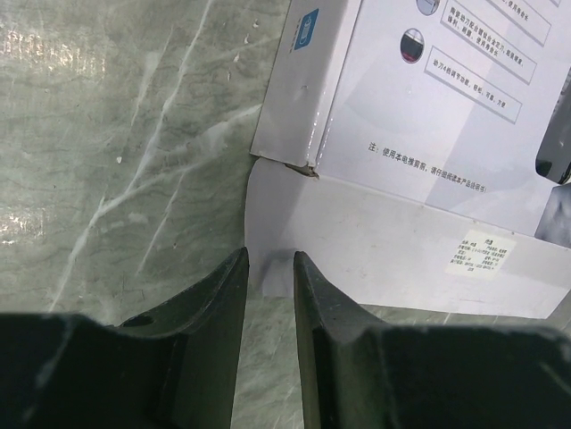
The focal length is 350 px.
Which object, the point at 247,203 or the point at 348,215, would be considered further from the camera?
the point at 247,203

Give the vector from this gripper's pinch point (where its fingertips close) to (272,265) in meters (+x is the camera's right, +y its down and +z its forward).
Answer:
(0.000, 0.005, 0.015)

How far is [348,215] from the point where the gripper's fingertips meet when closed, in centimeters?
4.2

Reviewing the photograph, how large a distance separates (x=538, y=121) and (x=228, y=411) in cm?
22.1

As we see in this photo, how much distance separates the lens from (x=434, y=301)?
0.684 ft

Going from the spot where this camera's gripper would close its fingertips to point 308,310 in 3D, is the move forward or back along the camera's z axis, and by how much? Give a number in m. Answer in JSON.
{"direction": "back", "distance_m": 0.061}

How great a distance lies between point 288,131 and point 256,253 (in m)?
0.06

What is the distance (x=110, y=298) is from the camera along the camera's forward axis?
176 millimetres

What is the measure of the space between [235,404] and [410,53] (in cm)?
22.7

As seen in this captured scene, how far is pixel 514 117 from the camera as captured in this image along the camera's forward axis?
190 millimetres

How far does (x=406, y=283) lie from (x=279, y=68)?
0.13m

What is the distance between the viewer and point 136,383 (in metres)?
0.05

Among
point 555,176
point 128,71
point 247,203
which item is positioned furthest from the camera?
point 555,176

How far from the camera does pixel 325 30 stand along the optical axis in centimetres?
14.4

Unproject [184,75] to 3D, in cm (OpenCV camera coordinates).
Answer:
(-4.7, -6.7, 16.5)

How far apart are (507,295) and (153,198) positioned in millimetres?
238

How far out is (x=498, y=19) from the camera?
16.7 cm

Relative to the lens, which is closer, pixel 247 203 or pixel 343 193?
pixel 343 193

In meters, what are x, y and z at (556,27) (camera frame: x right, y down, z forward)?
(0.145, -0.101, 0.185)

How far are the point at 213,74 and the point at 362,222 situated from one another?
102mm

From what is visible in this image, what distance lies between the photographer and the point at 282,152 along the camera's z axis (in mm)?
162

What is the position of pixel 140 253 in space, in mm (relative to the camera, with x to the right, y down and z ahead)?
(-73, 19, 177)

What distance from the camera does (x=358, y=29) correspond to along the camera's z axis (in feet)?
0.45

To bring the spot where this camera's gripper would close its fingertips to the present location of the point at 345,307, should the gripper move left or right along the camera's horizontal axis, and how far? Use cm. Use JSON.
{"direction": "right", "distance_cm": 2.1}

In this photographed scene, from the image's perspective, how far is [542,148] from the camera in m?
0.21

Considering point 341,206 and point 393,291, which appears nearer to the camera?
point 341,206

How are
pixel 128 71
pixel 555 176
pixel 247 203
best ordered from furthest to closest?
pixel 555 176
pixel 247 203
pixel 128 71
